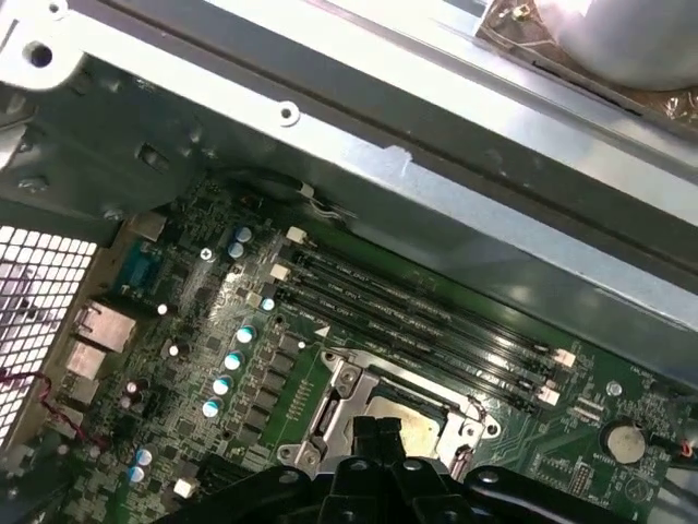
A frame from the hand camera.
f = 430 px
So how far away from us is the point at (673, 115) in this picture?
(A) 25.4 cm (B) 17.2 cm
(A) 25.4 cm

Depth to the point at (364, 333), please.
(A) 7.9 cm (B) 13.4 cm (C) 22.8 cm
(C) 22.8 cm

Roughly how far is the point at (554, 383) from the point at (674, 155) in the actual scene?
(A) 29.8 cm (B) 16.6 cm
(B) 16.6 cm

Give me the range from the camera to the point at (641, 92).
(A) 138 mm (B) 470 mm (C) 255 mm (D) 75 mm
(C) 255 mm

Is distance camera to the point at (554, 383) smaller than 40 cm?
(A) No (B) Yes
(B) Yes

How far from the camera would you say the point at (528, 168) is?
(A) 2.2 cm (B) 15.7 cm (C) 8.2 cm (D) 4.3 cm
(C) 8.2 cm

